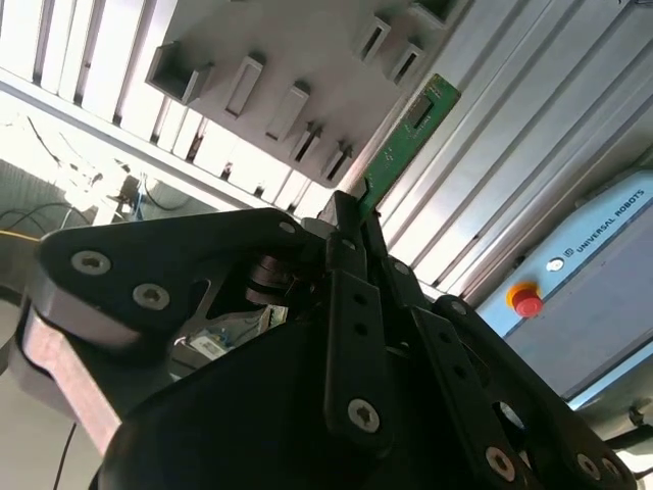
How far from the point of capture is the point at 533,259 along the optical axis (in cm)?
42.9

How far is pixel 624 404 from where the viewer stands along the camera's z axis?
184.2cm

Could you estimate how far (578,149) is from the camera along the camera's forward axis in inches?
15.73

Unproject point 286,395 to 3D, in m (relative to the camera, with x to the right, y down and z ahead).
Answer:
(-0.007, 0.027, 0.071)

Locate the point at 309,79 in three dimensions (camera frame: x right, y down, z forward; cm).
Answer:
(-1.4, -14.9, 37.0)

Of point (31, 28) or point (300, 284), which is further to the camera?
point (31, 28)

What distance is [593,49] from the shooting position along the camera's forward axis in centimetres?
35.3

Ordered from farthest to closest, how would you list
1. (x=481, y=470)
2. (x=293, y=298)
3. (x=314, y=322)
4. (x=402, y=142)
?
(x=402, y=142) → (x=293, y=298) → (x=314, y=322) → (x=481, y=470)

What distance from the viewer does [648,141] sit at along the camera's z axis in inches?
15.41

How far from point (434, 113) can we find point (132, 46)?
34.1 centimetres

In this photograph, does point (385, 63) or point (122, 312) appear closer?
point (122, 312)

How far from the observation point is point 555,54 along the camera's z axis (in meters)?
0.356

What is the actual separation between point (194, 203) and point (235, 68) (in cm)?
108.0

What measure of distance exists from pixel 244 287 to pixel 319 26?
0.309 m

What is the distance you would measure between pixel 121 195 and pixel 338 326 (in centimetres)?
146.7

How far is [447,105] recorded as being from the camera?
0.457 ft

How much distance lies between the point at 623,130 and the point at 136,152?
491 millimetres

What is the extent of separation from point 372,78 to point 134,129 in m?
0.244

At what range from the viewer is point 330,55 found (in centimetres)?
36.0

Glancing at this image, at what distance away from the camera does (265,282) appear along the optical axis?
11.4cm

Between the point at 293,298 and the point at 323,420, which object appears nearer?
the point at 323,420

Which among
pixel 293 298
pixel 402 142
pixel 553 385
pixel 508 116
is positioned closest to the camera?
pixel 293 298

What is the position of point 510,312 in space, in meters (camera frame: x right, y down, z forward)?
(0.213, 0.081, 0.462)
